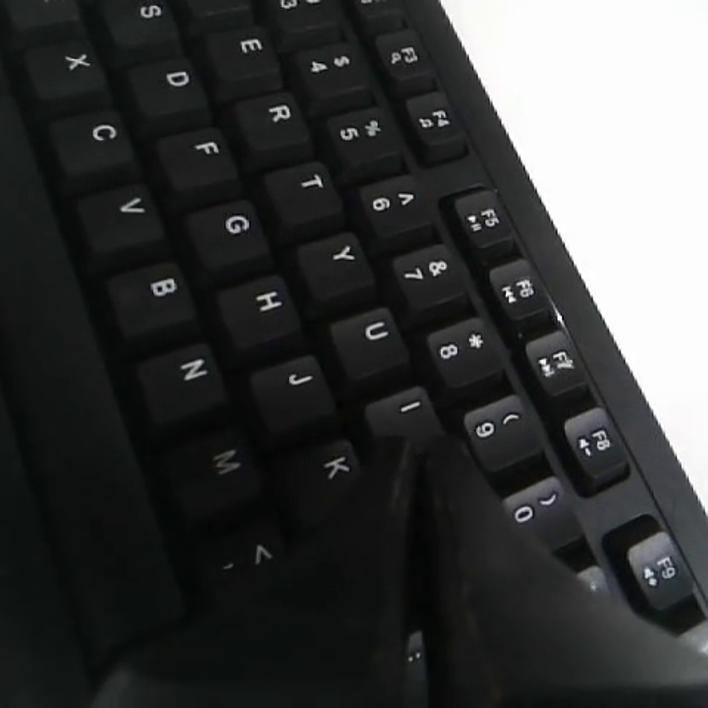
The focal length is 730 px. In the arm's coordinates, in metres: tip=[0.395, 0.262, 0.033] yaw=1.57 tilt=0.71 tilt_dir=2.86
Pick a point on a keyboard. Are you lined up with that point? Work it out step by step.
Keyboard: at (251, 247)
Spot straight below the gripper: (384, 533)
Gap right in the image ≈ -0.030 m
Gap up in the image ≈ 0.059 m
Image right, in the arm's axes = (cos(yaw), sin(yaw)) = (cos(1.57), sin(1.57)) = (0.001, 1.000)
Image up, in the arm's axes = (-sin(yaw), cos(yaw)) = (-1.000, 0.001)
Move = gap right × image right + gap up × image up = -0.030 × (0.001, 1.000) + 0.059 × (-1.000, 0.001) = (-0.059, -0.030) m
Goal = tip + move = (0.395, 0.262) + (-0.059, -0.030) = (0.336, 0.232) m
Length of the move = √((-0.059)² + (-0.030)²) = 0.066 m
Lined up (within 0.02 m)? 0.066 ≥ 0.02, so no
